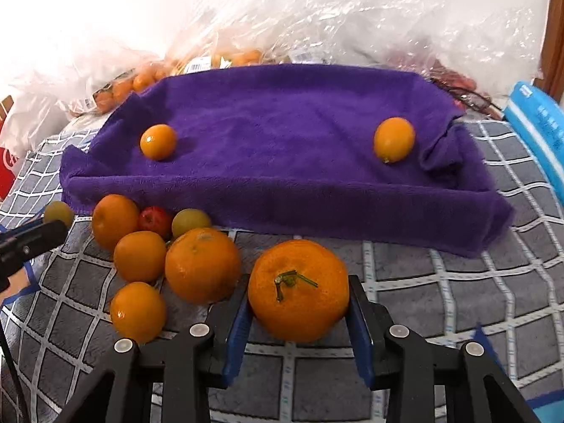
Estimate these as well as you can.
### If a loop walks image rows from top to bottom, which of the small red fruit at [154, 221] or the larger mandarin at [299, 292] does it hit last?
the larger mandarin

### If the larger mandarin at [299, 292] and the small red fruit at [154, 221] were slid sideways until both sat on one line of sight from the camera, which would be hidden behind the other, the larger mandarin at [299, 292] or the small red fruit at [154, 221]?
the small red fruit

### Suppose the camera were aimed squarely at the larger mandarin at [299, 292]. Which way, right or left, should it pan to center the small red fruit at [154, 221]?
left

### Filling the blank in 'the larger mandarin at [299, 292] is to the ___ of the small red fruit at [154, 221]', which word makes it true, left or right?
right

### Would a student be correct in claiming the camera is closer to the larger mandarin at [299, 292] than to the small red fruit at [154, 221]?
yes

